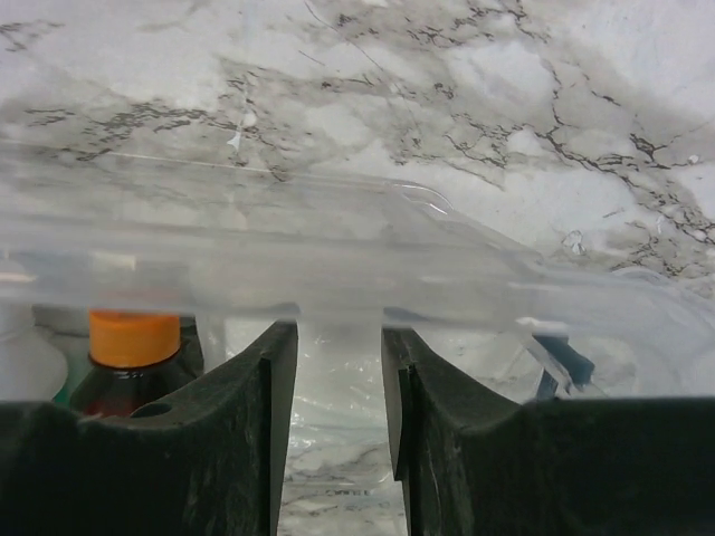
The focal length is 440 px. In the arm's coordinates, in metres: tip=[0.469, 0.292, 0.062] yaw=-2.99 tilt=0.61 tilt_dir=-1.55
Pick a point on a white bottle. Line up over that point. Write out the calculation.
White bottle: at (34, 367)
Where the gripper would land: (334, 293)
Error right in the picture ~ -0.104 m
Error up in the picture ~ -0.013 m
Picture right, in the arm's axes = (cos(yaw), sin(yaw)) = (cos(-2.99), sin(-2.99)) = (-0.989, -0.151)
Picture up, in the arm's axes = (-sin(yaw), cos(yaw)) = (0.151, -0.989)
Move = error right * picture right + error up * picture up = -0.104 * (-0.989, -0.151) + (-0.013) * (0.151, -0.989) = (0.101, 0.029) m
Goal = tip + move = (0.469, 0.292) + (0.101, 0.029) = (0.570, 0.321) m
Distance to move = sqrt(0.101**2 + 0.029**2) = 0.105 m
Lined up already (within 0.02 m)? 0.105 >= 0.02, so no
